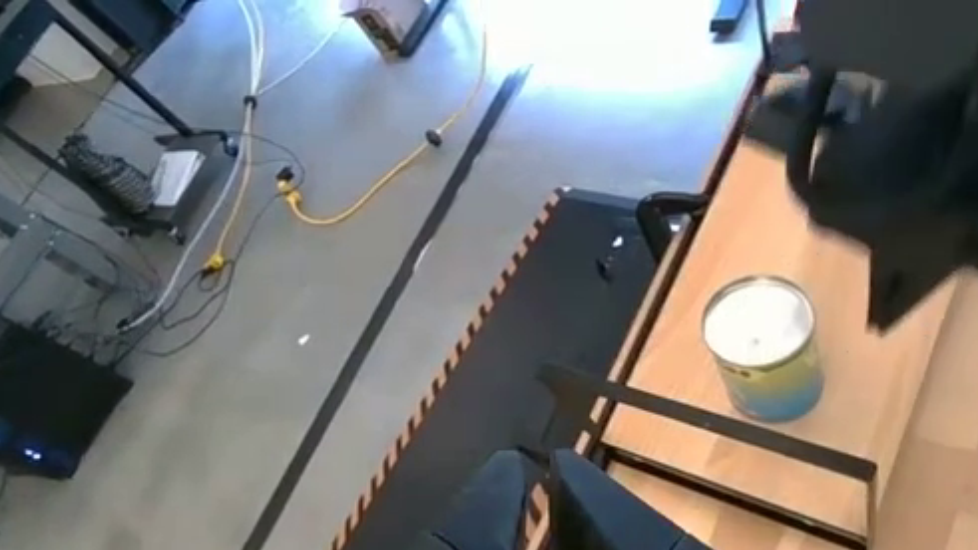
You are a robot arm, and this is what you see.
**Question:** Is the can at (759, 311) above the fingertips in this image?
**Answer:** Yes.

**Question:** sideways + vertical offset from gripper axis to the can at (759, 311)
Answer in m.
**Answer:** It's 0.177 meters to the right and 0.055 meters down.

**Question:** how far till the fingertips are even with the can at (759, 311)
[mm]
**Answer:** 311 millimeters.

